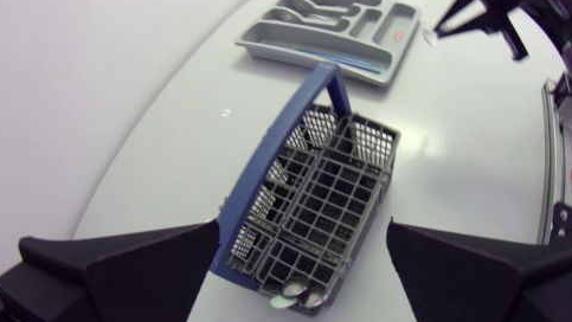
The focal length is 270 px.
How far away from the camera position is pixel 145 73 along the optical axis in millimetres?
610

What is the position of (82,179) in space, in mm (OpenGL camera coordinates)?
(-516, -46, -534)

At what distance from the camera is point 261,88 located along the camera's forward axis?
547mm

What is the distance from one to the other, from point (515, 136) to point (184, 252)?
1.667ft

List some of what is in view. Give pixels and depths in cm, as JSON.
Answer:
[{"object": "basket", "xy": [320, 198], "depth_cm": 28.1}, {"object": "organizer", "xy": [332, 26], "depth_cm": 55.4}]

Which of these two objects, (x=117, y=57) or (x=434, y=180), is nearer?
(x=434, y=180)

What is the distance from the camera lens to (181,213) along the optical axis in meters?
0.456

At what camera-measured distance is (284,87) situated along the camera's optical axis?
20.85 inches

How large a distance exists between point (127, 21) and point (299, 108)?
1.891ft

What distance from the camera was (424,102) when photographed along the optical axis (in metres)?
0.424

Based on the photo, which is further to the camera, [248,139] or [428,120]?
[248,139]

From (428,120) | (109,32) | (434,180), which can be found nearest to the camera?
(434,180)

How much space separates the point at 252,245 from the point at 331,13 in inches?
22.88

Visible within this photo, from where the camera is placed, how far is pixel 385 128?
287 millimetres

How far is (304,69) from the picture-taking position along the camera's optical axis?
538mm

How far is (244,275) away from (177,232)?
0.592 feet

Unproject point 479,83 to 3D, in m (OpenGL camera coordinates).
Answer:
(0.372, 0.152, -0.407)

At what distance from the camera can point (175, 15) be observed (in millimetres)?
616
